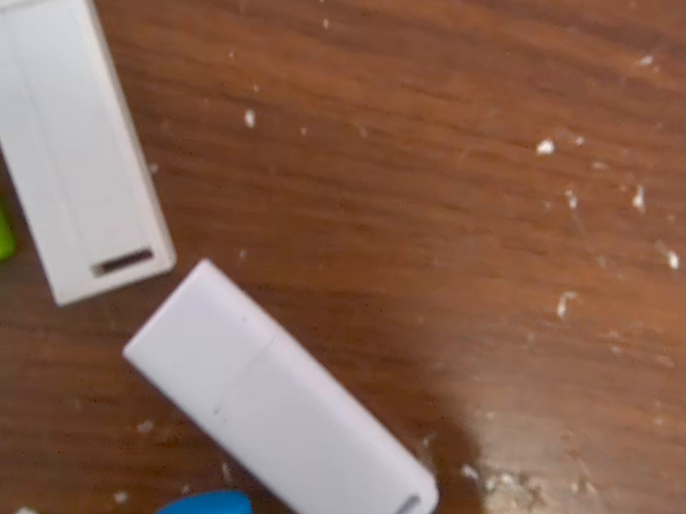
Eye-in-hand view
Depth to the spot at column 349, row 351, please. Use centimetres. Roughly 9.6 cm from the viewpoint.
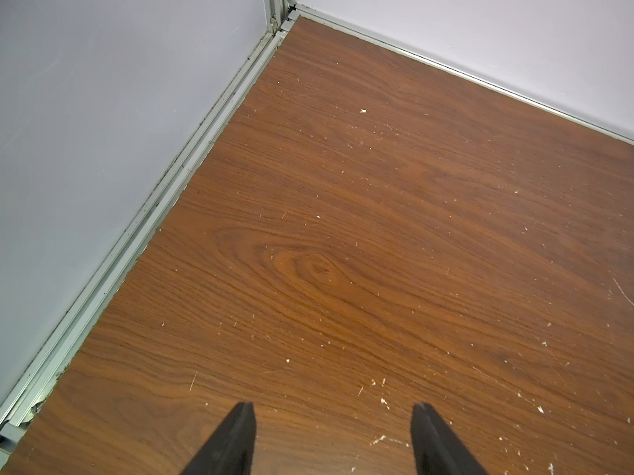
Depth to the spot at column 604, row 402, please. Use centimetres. Roughly 25.6 cm from the viewpoint.
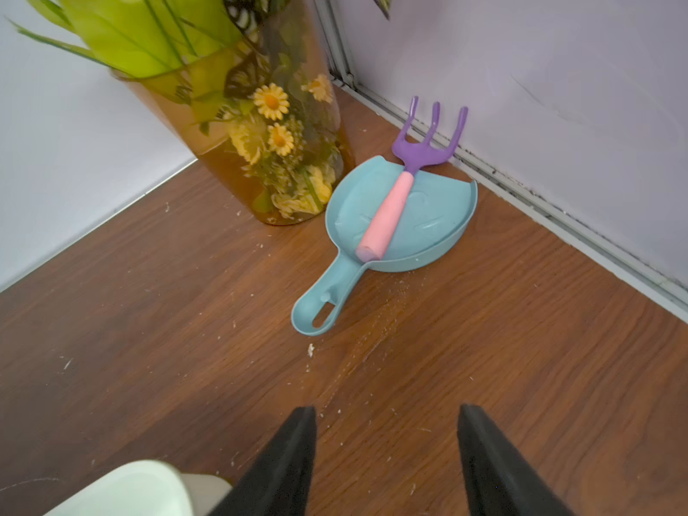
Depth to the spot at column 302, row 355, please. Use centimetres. Roughly 26.1 cm from the viewpoint.
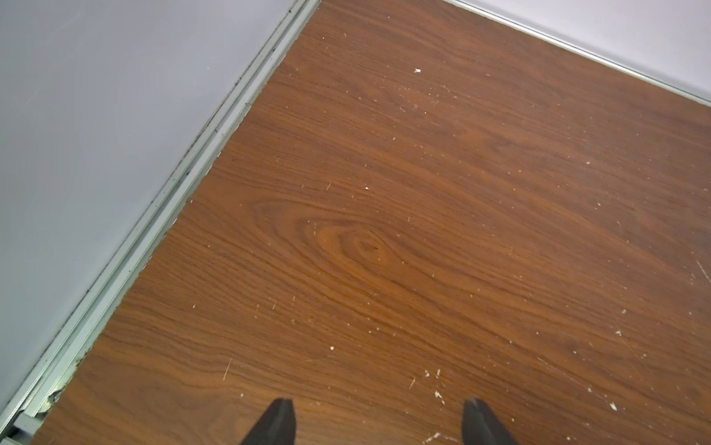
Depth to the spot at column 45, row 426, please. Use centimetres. Roughly 24.8 cm from the viewpoint.
